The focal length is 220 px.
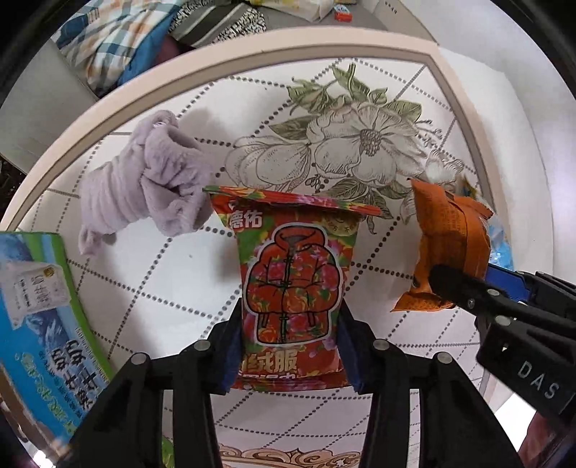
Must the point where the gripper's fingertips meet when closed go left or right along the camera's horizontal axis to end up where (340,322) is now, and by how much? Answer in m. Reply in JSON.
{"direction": "right", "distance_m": 0.026}

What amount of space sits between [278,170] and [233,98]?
64 millimetres

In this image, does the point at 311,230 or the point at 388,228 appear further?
the point at 388,228

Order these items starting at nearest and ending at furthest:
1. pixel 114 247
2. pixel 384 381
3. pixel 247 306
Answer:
pixel 384 381, pixel 247 306, pixel 114 247

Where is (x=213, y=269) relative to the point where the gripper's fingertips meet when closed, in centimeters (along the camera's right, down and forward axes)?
(-4.7, -1.9, 0.2)

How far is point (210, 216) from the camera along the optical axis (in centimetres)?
13.0

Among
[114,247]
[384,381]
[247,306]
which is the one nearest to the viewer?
[384,381]

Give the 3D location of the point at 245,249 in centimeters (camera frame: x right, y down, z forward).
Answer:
(-2.0, 0.2, 10.1)

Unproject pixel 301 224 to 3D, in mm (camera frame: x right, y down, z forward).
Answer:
(6, -9, 102)

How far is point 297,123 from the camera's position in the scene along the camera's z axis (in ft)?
0.43

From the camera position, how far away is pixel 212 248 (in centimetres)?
13.2

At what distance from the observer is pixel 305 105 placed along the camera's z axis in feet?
0.43

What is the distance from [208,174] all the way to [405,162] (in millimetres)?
136

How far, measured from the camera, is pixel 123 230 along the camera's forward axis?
0.12 meters

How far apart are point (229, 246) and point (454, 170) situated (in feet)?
0.64

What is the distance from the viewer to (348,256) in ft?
0.35

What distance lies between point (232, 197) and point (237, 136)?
0.183 feet

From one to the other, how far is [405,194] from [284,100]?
109 millimetres

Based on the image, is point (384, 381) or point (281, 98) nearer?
point (384, 381)

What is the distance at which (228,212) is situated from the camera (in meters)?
0.11

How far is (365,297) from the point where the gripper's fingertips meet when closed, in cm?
5.5

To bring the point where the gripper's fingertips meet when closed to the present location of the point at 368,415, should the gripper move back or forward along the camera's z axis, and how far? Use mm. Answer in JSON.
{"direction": "forward", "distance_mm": 23}

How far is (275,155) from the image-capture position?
0.13 m

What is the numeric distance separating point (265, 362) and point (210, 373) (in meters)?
0.04

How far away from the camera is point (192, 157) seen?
9.1 centimetres

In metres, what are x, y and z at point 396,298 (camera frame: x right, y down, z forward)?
(0.080, 0.040, 0.146)

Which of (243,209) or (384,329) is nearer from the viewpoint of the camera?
(243,209)
